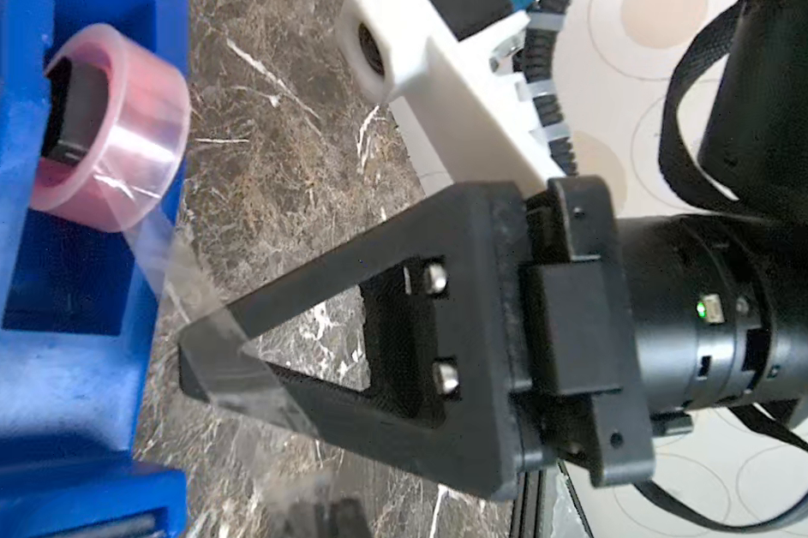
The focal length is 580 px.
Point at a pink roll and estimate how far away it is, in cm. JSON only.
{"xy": [128, 138], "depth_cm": 12.6}
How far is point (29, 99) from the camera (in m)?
0.12
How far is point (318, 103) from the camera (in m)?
0.37
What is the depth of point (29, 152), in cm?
12.0
